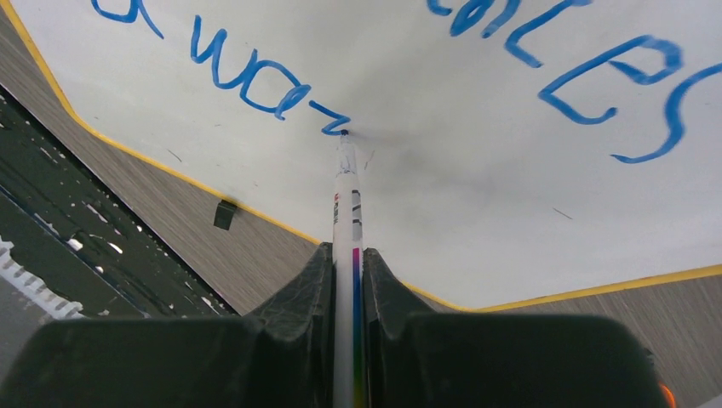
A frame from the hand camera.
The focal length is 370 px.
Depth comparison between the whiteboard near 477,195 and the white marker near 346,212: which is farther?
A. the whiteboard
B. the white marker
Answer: A.
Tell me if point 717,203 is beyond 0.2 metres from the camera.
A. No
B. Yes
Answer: A.
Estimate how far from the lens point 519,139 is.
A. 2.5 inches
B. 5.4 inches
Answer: B.
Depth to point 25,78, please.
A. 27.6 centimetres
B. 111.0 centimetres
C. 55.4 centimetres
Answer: A.
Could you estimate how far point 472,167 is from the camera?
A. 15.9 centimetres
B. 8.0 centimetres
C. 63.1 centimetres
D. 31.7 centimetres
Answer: A.
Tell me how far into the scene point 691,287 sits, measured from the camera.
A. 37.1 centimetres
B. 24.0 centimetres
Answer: A.
